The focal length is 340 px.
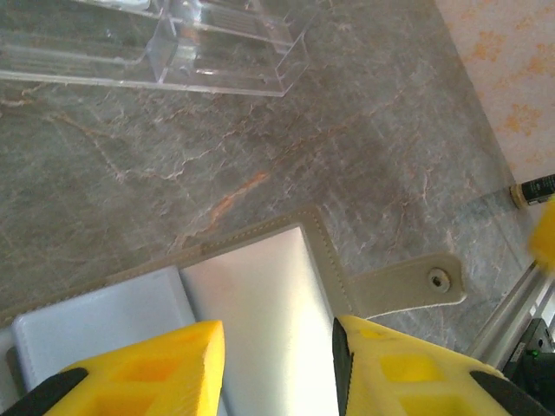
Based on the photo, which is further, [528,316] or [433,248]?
[528,316]

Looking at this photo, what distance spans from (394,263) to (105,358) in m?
0.24

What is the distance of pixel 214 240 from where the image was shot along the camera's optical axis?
0.18 metres

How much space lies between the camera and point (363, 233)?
0.26 metres

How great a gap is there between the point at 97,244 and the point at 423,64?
47.1 centimetres

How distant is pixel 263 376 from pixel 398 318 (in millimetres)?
141

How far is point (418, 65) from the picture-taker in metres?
0.45

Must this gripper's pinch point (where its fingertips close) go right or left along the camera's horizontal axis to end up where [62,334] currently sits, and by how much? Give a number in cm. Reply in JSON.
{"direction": "left", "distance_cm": 7.3}

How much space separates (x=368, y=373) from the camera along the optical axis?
0.06 meters

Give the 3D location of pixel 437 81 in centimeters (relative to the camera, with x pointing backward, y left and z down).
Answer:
(-47.5, -23.0, -17.9)

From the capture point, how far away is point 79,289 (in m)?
0.14

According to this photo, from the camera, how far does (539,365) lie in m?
0.33

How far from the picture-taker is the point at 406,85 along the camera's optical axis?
15.72 inches

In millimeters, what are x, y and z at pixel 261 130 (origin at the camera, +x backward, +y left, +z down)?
(-227, 8, -52)

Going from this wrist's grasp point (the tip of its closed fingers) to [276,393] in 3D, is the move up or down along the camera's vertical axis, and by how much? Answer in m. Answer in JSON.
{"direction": "down", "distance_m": 0.049}

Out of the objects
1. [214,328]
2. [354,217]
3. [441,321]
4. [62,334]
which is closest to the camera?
[214,328]

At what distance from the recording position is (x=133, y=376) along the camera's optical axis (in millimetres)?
70

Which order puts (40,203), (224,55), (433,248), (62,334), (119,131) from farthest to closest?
(433,248) → (224,55) → (119,131) → (40,203) → (62,334)

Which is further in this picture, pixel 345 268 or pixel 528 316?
pixel 528 316

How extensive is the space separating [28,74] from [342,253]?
20.2 cm

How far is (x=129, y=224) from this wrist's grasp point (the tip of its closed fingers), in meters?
0.10

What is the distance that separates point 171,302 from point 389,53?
38.5cm

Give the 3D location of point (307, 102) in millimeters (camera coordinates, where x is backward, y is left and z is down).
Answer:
(-267, -27, -83)

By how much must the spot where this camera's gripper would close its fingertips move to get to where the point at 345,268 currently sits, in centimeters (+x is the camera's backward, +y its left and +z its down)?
(-14.4, -4.9, 0.7)

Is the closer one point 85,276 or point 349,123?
point 85,276

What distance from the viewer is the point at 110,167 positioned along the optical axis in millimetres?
157

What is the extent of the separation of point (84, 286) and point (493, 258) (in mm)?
436
